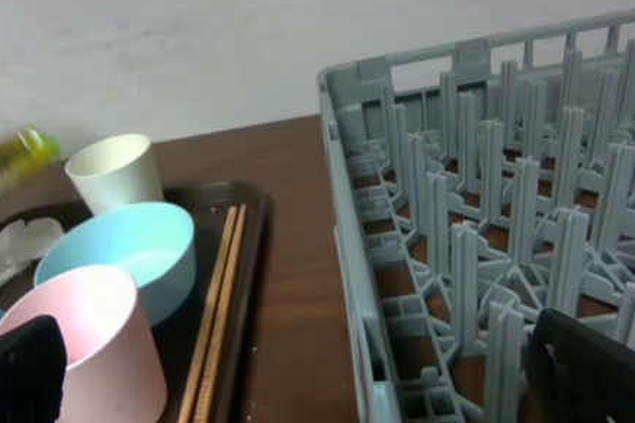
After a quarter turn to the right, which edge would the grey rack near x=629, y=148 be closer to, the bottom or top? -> Bottom
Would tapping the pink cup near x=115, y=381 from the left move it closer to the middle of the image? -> Yes
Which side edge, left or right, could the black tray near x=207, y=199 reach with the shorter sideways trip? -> Left
